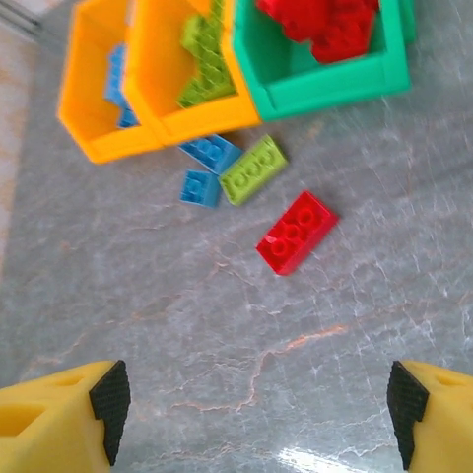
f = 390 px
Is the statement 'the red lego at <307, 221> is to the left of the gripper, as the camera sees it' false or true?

false

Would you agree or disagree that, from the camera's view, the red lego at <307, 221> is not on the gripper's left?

agree

